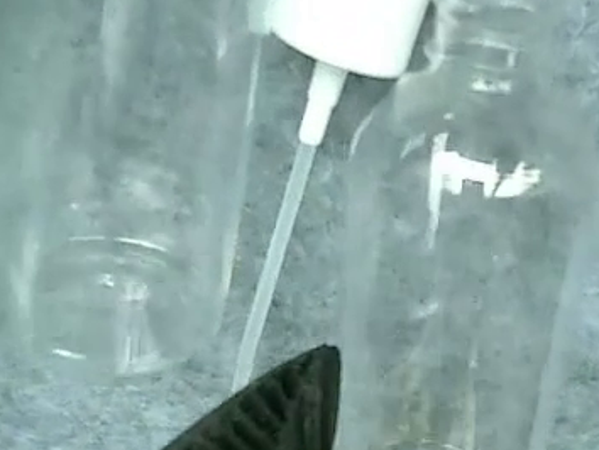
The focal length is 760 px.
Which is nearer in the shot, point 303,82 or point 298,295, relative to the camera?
point 303,82

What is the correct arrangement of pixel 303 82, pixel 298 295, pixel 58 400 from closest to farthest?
pixel 303 82, pixel 298 295, pixel 58 400

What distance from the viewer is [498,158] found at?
138 mm

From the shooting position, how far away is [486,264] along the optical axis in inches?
5.84

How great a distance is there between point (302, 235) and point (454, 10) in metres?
0.052

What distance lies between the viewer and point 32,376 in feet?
0.575

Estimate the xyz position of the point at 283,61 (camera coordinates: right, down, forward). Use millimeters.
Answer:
(-3, -28, 135)

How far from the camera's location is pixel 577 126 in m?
0.133

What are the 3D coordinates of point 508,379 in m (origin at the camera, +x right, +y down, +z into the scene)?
(0.045, 0.034, 0.161)

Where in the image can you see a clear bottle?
(461, 332)

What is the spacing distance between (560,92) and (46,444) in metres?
0.138

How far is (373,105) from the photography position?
0.136 metres

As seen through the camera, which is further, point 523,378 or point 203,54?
point 523,378

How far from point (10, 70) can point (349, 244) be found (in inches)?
2.67

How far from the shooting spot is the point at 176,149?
0.145 meters

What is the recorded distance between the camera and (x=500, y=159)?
0.451ft

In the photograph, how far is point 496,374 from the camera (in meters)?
0.161

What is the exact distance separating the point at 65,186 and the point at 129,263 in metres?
0.019
